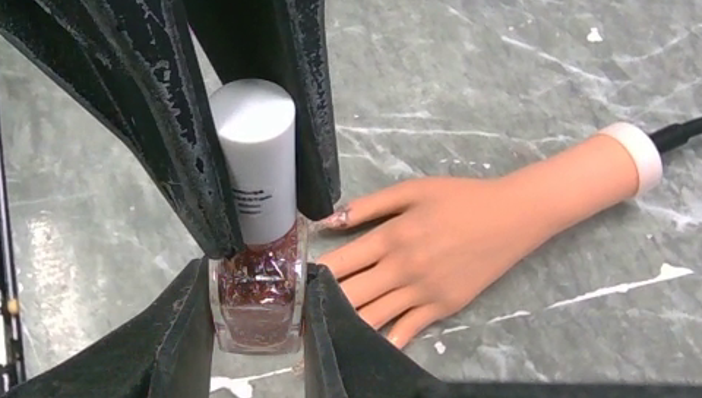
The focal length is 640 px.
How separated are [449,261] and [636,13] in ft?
0.847

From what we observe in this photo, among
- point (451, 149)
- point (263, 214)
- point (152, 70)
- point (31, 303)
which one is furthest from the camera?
point (451, 149)

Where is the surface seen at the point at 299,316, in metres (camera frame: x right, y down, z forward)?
(-0.011, 0.025, 0.135)

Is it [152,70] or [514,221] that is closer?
[152,70]

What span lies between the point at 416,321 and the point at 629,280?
0.486ft

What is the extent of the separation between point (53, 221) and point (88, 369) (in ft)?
1.178

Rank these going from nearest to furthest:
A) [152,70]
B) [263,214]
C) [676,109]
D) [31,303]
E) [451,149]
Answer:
1. [152,70]
2. [263,214]
3. [31,303]
4. [451,149]
5. [676,109]

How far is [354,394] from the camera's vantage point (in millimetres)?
76

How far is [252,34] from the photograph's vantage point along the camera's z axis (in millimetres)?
110

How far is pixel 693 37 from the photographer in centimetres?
49.6

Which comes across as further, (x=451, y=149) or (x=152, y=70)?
(x=451, y=149)

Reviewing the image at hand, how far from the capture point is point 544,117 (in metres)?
0.462

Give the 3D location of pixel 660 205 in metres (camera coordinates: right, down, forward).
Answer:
(0.207, 0.004, 0.451)

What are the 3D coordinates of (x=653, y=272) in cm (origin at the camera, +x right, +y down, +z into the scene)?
(19.6, 4.8, 43.7)

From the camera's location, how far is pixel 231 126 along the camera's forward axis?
0.105 m

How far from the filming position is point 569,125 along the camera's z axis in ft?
1.518

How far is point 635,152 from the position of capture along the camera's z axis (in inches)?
16.06

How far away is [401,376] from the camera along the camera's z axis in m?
0.083

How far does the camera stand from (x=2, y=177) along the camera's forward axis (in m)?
0.406

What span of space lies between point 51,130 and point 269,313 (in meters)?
0.353

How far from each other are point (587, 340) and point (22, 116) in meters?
0.405

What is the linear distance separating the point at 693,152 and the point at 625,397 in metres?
0.489

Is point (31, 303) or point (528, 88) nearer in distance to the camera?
point (31, 303)
